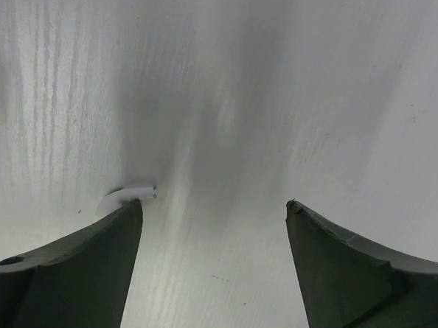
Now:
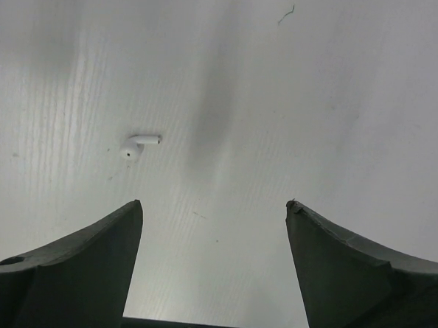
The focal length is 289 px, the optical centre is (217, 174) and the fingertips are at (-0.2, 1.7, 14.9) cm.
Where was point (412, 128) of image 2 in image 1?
out of view
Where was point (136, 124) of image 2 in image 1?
[117, 171]
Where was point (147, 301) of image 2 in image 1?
out of view
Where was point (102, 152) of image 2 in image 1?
[70, 215]
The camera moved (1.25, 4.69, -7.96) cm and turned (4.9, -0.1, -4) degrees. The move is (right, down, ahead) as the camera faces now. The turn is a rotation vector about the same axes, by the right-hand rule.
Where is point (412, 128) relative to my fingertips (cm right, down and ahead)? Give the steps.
Match in image 1: out of view, so can't triangulate
Depth by eye ≈ 26.4 cm
Right of the camera ≈ 18.1 cm
Down from the camera ≈ -4.2 cm
Offset = (right, down, depth) − fingertips = (18.1, -4.2, 26.4) − (-0.2, 1.7, 14.9) = (18.3, -5.9, 11.5) cm
If I closed now, would that point be between the fingertips? no
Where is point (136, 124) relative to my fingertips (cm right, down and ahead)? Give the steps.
Match in image 1: (117, 171)
Lens distortion: small
Corrected for the turn = (117, 171) rotated by (-4.9, 0.1, 4) degrees = (117, 189)
Parallax in y = 189 − 124 = 65 px
Pixels from centre = 189 − 174 = 15 px
Depth = (focal length × move down − pixels from centre × move ahead) ÷ parallax = (289 × 4.69 − 15 × (-7.96)) ÷ 65 = (1355.41 − (-119.4)) ÷ 65 = 1474.81 ÷ 65 = 22.7 cm
Right of the camera = (x − centre x) × depth ÷ focal length = (136 − 217) × 22.7 ÷ 289 = -6.4 cm
Down from the camera = (y − centre y) × depth ÷ focal length = (124 − 174) × 22.7 ÷ 289 = -3.9 cm
Offset = (right, down, depth) − fingertips = (-6.4, -3.9, 22.7) − (-0.2, 1.7, 14.9) = (-6.2, -5.6, 7.8) cm
If I closed now, would that point be between the fingertips? no
